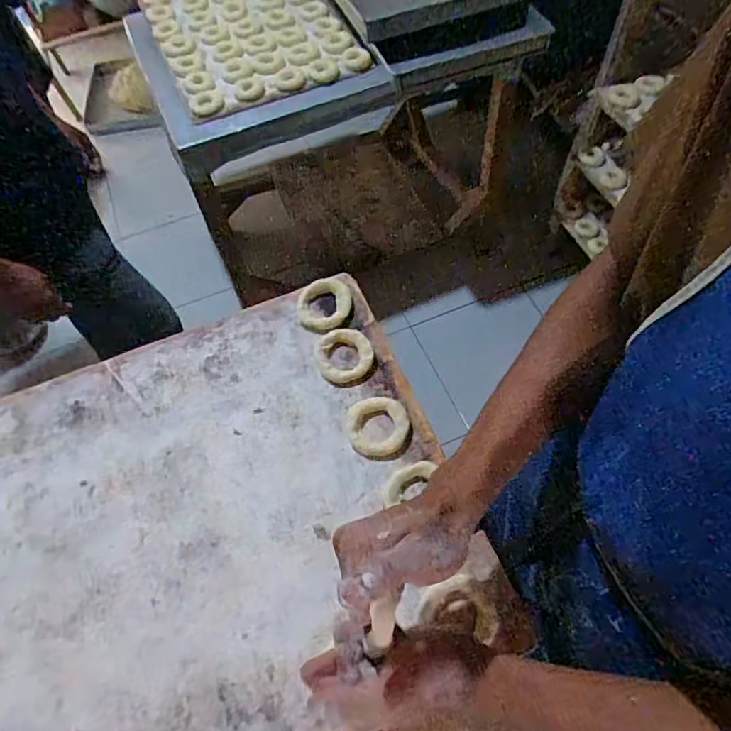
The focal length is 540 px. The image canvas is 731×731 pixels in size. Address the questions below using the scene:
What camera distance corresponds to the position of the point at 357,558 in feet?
1.062

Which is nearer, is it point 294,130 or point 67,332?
point 294,130

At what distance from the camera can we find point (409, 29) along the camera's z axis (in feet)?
3.807

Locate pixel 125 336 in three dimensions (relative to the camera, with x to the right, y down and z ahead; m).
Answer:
(-0.544, -0.065, 1.229)

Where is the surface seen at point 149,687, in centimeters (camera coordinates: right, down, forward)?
(-17.5, 26.2, 44.4)

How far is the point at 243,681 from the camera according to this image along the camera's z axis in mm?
442

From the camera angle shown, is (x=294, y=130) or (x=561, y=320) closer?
(x=561, y=320)

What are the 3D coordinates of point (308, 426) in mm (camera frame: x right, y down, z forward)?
(-57, 61, 538)

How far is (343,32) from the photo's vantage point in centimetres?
122.8

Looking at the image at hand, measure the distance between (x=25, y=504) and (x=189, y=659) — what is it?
0.226 m

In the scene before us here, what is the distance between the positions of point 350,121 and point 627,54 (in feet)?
2.457

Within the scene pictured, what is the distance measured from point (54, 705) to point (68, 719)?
17 millimetres

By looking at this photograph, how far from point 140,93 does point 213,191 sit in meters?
1.541

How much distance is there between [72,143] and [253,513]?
0.985 meters

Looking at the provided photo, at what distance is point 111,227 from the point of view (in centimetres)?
197.6

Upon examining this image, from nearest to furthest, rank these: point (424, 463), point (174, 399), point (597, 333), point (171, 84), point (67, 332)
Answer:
point (597, 333) < point (424, 463) < point (174, 399) < point (171, 84) < point (67, 332)

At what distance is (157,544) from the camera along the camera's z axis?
49.6 cm

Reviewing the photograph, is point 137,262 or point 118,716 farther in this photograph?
point 137,262

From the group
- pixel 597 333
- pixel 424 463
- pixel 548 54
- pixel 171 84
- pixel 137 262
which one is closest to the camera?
pixel 597 333

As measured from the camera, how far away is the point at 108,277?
111.8cm

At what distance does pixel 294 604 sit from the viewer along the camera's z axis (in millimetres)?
465

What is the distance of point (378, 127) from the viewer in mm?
1290

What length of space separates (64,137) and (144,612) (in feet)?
3.318
